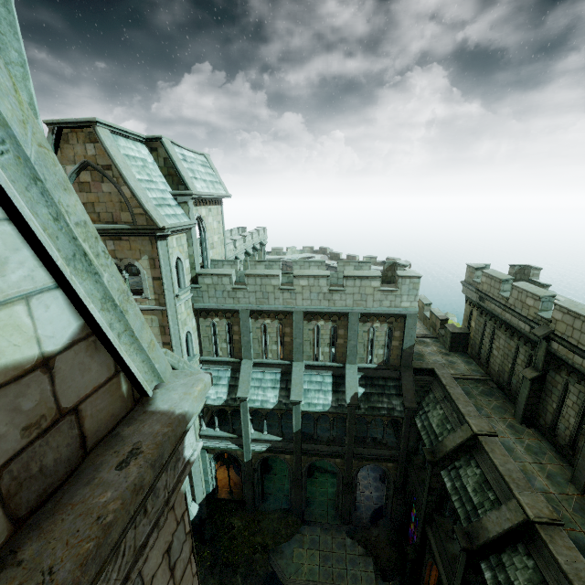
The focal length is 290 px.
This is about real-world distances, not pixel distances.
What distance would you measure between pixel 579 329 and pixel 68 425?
15436 mm

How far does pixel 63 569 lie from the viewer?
1191mm

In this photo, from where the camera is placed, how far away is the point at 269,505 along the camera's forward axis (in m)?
20.5

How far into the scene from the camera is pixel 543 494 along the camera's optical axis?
9.61 meters

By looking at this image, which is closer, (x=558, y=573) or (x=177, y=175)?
(x=558, y=573)

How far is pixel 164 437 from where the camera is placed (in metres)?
1.88

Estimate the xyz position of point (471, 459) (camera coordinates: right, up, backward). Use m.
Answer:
(7.64, -7.13, -12.51)

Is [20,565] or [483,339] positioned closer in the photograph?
[20,565]

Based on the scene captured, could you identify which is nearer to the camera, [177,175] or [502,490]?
[502,490]

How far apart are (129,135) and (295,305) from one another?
12.0 m

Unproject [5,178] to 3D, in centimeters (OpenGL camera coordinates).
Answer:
(-114, 45, -116)

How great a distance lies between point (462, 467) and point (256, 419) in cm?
1339

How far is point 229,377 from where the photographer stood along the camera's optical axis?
18.5 metres

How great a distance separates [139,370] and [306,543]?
22.4m

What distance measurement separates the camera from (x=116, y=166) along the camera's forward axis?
1271 cm

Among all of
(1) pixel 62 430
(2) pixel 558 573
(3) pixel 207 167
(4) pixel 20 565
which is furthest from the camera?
(3) pixel 207 167

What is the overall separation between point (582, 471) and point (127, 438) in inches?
602

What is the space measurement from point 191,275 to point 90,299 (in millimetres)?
16590

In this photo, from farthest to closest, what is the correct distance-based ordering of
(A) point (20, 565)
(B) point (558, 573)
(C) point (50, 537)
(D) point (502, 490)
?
1. (D) point (502, 490)
2. (B) point (558, 573)
3. (C) point (50, 537)
4. (A) point (20, 565)

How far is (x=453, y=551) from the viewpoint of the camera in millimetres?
12328

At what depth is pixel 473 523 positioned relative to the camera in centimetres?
1017

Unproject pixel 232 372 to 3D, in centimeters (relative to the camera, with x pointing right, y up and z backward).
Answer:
(-382, -510, -1864)

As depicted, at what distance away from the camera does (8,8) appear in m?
1.82
